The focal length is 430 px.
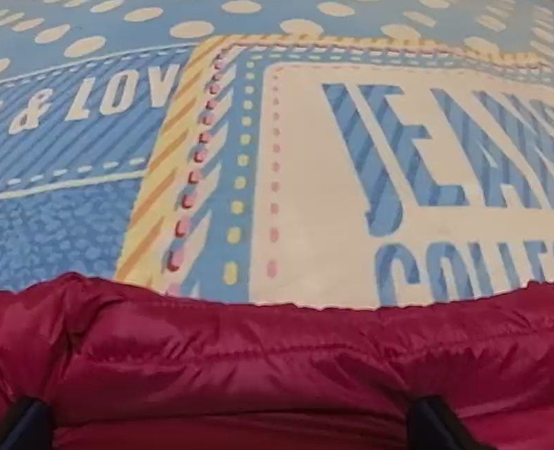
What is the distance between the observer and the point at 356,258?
0.138 meters

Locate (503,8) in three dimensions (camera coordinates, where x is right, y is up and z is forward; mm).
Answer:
(276, 264, 411)

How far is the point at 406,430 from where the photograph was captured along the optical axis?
0.301 ft

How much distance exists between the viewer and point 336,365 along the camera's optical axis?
3.68 inches

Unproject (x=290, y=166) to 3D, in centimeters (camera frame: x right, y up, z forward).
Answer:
(0.6, 2.3, 16.7)

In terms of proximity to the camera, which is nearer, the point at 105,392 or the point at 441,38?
the point at 105,392

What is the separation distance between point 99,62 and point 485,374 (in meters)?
0.254

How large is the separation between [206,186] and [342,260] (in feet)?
0.188

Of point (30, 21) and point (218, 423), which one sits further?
point (30, 21)

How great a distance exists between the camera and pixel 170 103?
0.197 meters

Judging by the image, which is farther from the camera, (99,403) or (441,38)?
(441,38)

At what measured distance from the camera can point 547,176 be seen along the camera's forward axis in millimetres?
179

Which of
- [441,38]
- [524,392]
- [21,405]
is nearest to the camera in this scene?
[21,405]

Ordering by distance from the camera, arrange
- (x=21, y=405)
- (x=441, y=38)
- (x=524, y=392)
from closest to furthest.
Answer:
(x=21, y=405) → (x=524, y=392) → (x=441, y=38)

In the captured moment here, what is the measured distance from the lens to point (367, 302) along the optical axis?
5.00 inches

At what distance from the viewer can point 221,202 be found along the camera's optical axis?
0.497ft

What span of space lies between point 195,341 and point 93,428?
32 mm

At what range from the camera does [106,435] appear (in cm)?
8.2

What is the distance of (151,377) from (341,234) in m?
0.082

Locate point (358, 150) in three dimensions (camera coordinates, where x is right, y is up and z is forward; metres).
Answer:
(0.034, 0.032, 0.177)

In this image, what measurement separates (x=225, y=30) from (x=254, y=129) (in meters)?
0.124

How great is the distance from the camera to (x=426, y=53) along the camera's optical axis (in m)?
0.262

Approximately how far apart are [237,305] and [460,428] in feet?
0.197
